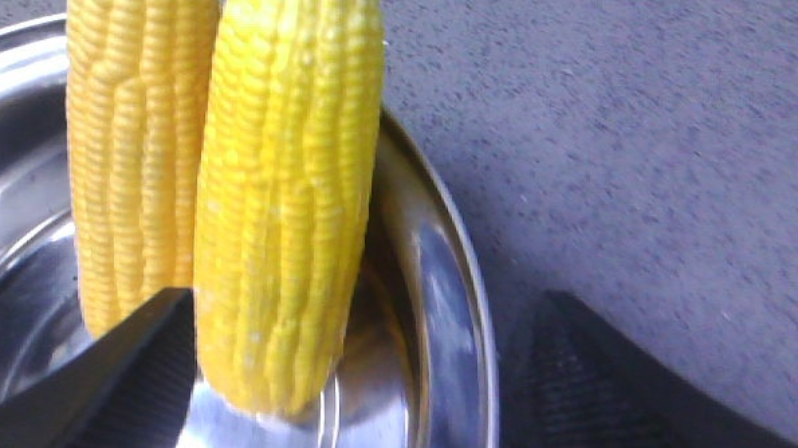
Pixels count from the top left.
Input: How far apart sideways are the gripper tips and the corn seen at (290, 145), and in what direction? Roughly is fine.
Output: left: 19 mm
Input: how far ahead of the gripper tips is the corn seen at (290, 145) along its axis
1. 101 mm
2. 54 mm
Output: 2
